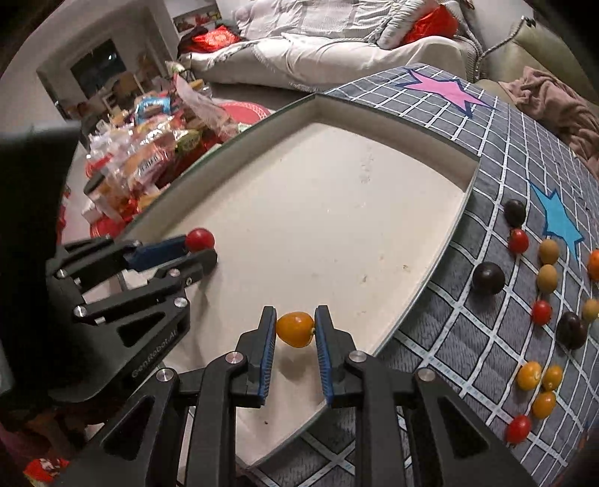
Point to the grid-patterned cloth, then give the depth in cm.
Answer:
(468,345), 11.5 cm

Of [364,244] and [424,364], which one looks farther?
[364,244]

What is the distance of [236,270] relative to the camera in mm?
170

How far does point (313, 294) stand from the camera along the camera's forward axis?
0.496 feet

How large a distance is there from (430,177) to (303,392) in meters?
0.210

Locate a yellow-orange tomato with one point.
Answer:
(295, 330)

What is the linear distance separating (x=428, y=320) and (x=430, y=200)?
0.342 ft

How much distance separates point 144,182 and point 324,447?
593mm

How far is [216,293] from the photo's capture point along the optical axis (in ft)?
0.533

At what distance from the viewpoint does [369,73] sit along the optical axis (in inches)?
29.82

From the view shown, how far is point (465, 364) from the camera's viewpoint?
10.9 cm

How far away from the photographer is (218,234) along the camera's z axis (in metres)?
0.189

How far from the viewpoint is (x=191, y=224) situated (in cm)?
20.2

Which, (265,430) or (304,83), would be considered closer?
(265,430)

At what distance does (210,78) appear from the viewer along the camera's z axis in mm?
1718

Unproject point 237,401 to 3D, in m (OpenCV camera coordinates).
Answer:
(-0.019, 0.049, 0.065)

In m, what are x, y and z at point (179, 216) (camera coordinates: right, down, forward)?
(-0.111, -0.039, 0.203)

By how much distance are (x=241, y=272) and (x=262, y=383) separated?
0.107 meters

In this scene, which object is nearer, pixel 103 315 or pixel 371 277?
pixel 103 315
